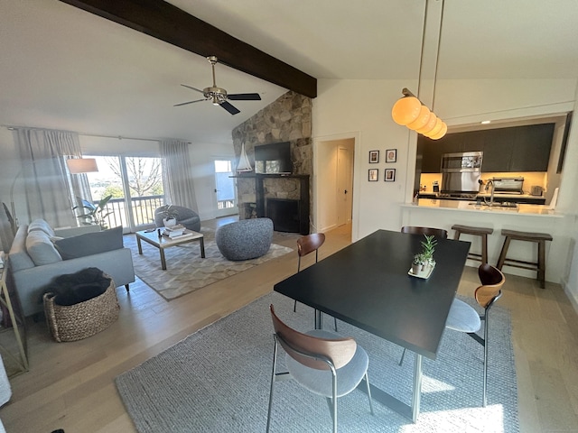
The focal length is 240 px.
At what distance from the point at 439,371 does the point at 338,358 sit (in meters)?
1.24

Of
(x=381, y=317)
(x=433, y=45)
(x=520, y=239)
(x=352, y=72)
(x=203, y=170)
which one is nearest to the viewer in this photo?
(x=381, y=317)

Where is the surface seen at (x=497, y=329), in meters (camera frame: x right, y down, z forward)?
(1.87, 1.02, 2.14)

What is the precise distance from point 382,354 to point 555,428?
95 centimetres

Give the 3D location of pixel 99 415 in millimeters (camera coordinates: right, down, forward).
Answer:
(-1176, 1237, 1476)

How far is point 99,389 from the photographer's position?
1656 millimetres

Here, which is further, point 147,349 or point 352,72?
point 352,72

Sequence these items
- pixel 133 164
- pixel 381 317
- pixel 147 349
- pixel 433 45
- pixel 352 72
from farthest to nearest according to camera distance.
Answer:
pixel 133 164, pixel 352 72, pixel 433 45, pixel 147 349, pixel 381 317

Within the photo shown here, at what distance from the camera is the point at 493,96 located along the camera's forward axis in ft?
10.3

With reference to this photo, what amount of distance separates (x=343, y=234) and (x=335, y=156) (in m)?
1.88

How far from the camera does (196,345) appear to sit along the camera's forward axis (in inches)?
80.0

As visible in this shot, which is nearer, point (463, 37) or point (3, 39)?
point (463, 37)

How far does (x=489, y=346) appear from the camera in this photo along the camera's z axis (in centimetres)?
194

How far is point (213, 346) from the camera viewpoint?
202 centimetres

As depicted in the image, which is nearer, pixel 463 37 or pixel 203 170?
pixel 463 37

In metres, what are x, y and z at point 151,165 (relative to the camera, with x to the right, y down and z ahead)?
(-3.67, -1.36, 6.33)

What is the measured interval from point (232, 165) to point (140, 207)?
3161mm

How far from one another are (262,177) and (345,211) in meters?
2.43

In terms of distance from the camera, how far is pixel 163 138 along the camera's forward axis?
6.24 metres

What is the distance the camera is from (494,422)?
137 centimetres

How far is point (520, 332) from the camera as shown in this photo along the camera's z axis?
2.11 m

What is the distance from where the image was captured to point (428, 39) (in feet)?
7.66

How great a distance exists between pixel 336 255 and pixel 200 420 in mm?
1413
